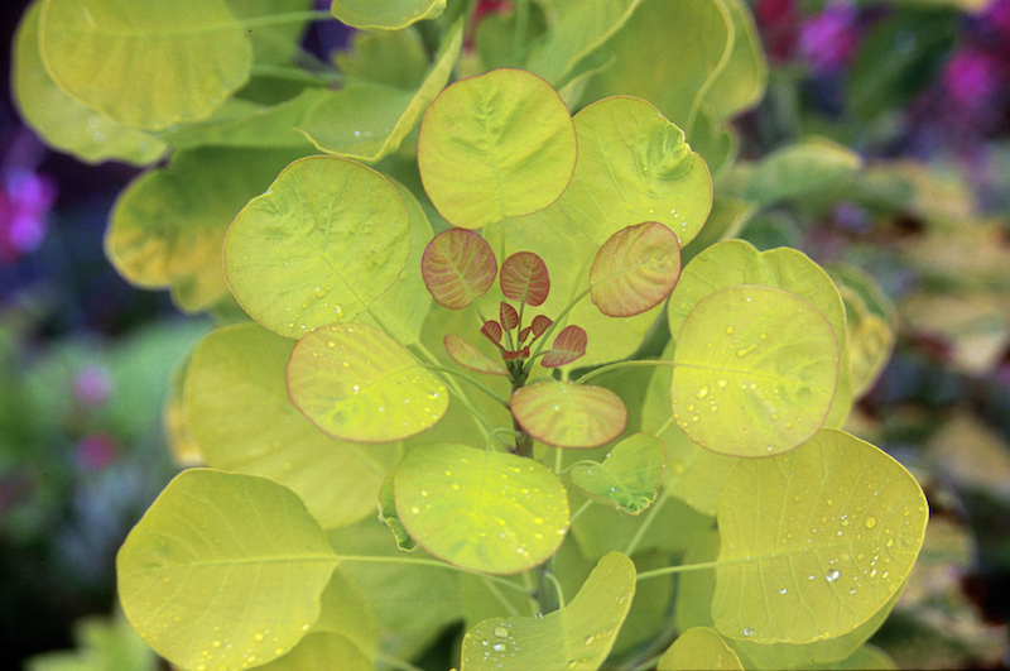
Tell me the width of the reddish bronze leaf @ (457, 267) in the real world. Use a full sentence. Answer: The physical width of the reddish bronze leaf @ (457, 267) comes out to 0.020 m.
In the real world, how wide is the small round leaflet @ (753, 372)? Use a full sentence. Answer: In reality, the small round leaflet @ (753, 372) is 0.043 m wide.
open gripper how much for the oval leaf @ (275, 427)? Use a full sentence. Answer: The real-world width of the oval leaf @ (275, 427) is close to 0.045 m.
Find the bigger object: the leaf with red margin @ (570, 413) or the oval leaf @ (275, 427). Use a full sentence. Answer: Size-wise, of the leaf with red margin @ (570, 413) and the oval leaf @ (275, 427), the bigger one is the oval leaf.
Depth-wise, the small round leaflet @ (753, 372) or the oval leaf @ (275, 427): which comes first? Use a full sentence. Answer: Measured from the camera, the closer of the small round leaflet @ (753, 372) and the oval leaf @ (275, 427) is the small round leaflet.
